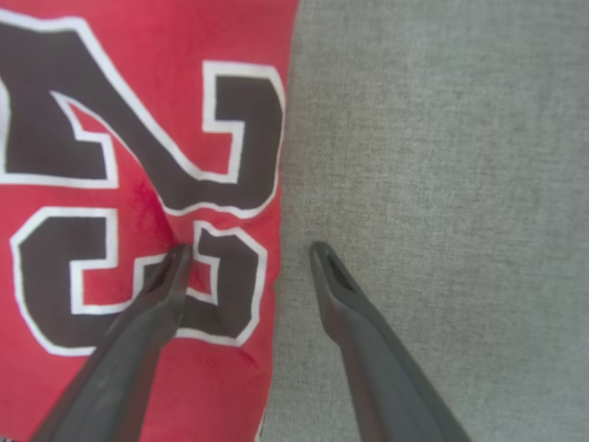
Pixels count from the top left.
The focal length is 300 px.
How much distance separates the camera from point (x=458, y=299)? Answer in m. 0.098 meters
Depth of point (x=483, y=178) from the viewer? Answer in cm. 9.6 centimeters
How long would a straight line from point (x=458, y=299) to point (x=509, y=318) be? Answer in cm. 1.7 centimeters
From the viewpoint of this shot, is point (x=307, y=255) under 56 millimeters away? no
